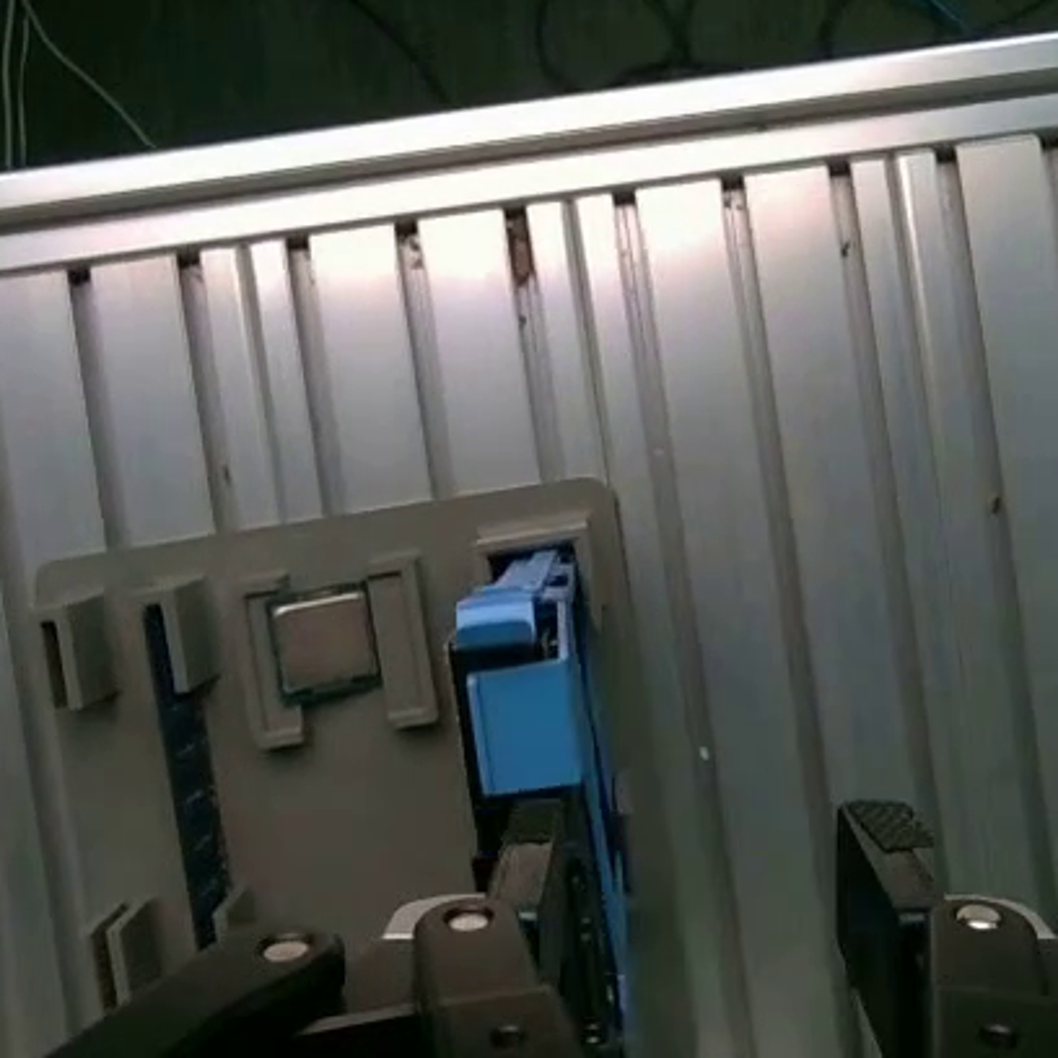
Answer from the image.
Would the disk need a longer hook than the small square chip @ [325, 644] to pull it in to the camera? no
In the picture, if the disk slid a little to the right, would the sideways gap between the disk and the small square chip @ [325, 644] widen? yes
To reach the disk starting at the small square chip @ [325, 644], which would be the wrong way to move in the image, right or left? left
